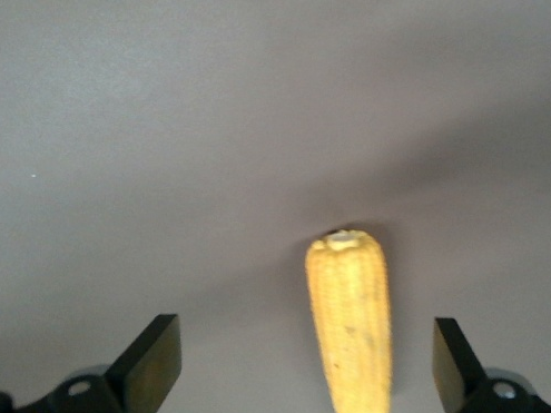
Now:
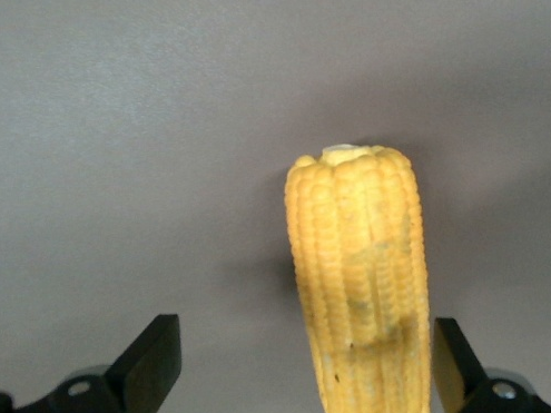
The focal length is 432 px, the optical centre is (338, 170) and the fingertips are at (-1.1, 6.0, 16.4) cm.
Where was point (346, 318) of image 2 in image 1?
[343, 335]
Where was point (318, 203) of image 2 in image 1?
[327, 274]
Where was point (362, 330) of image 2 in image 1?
[352, 341]
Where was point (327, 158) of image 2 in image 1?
[331, 245]
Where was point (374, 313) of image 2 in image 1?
[359, 333]
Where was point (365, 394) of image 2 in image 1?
[352, 375]
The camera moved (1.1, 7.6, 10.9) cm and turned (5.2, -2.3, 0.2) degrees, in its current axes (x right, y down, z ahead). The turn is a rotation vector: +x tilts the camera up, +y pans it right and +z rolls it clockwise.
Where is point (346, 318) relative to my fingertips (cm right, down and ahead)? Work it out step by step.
Match in image 1: (343, 335)
Lens distortion: small
With the camera's turn undone = (343, 335) rotated by (-5.2, 2.3, -0.2) degrees = (362, 382)
Shift in y = 382 − 318 = 64 px
Pixels from centre = 382 − 170 = 212 px
Depth = (focal length × move down − pixels from centre × move ahead) / shift = (432 × 7.6 − 212 × 10.9) / 64 = (3283.2 − 2310.8) / 64 = 972.4 / 64 = 15.2 cm
Right of the camera = (x − centre x) × depth / focal length = (346 − 338) × 15.2 / 432 = 0.3 cm
Down from the camera = (y − centre y) × depth / focal length = (318 − 170) × 15.2 / 432 = 5.2 cm
Offset = (right, down, depth) − fingertips = (0.3, 5.2, 15.2) − (-1.1, 6.0, 16.4) = (1.4, -0.8, -1.2) cm
Between the fingers? yes
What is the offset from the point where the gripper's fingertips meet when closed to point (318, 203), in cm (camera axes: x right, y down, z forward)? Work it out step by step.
Match in image 1: (327, 274)
Lens distortion: small
With the camera's turn undone = (327, 274) rotated by (-5.2, 2.3, -0.2) degrees = (345, 317)
Shift in y = 317 − 203 = 114 px
Pixels from centre = 317 − 170 = 147 px
Depth = (focal length × move down − pixels from centre × move ahead) / shift = (432 × 7.6 − 147 × 10.9) / 114 = (3283.2 − 1602.3) / 114 = 1680.9 / 114 = 14.7 cm
Right of the camera = (x − centre x) × depth / focal length = (318 − 338) × 14.7 / 432 = -0.7 cm
Down from the camera = (y − centre y) × depth / focal length = (203 − 170) × 14.7 / 432 = 1.1 cm
Offset = (right, down, depth) − fingertips = (-0.7, 1.1, 14.7) − (-1.1, 6.0, 16.4) = (0.4, -4.9, -1.7) cm
Between the fingers? no
